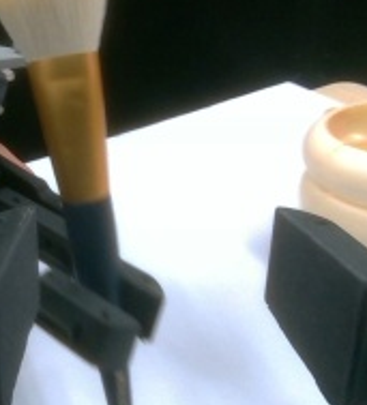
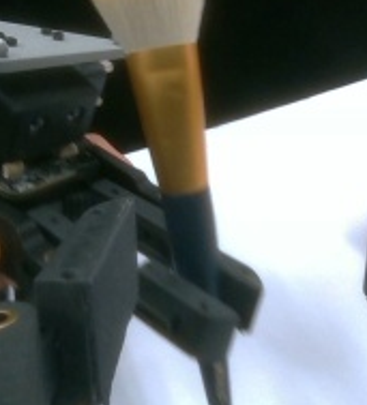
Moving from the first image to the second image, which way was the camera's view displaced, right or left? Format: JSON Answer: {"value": "left"}
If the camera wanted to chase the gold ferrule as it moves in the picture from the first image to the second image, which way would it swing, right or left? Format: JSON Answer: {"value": "right"}
